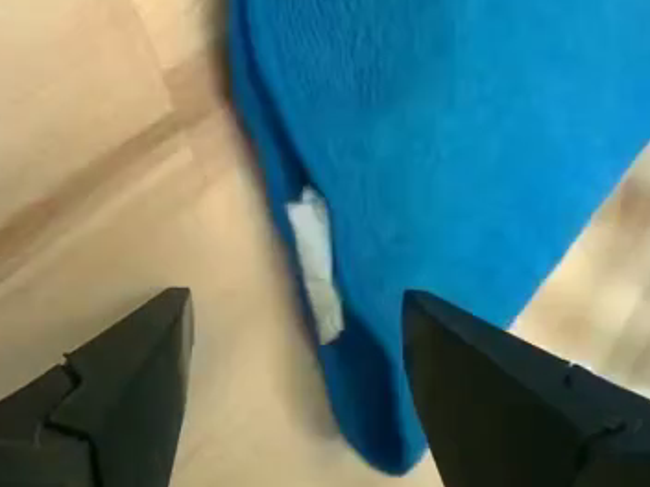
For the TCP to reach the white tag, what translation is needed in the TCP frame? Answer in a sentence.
The gripper-frame move from the fingertips to the white tag is 0.5 centimeters right, 0.2 centimeters up and 1.8 centimeters forward.
